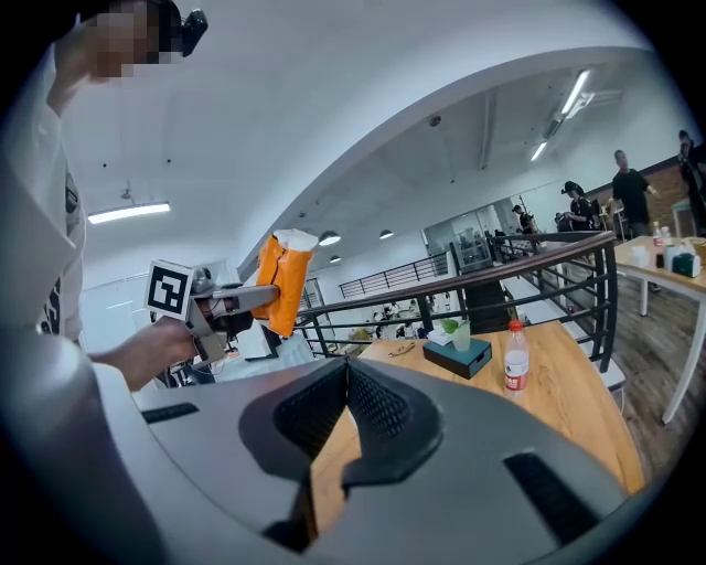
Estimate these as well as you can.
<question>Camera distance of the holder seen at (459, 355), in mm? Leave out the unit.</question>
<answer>508</answer>
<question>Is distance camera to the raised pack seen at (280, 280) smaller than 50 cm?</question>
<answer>Yep</answer>
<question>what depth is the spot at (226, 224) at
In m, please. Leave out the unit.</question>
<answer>3.135</answer>
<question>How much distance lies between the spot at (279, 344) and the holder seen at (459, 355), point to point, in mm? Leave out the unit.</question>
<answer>1524</answer>
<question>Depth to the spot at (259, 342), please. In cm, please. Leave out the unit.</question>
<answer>120.2</answer>
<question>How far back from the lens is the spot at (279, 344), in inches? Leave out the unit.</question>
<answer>59.3</answer>
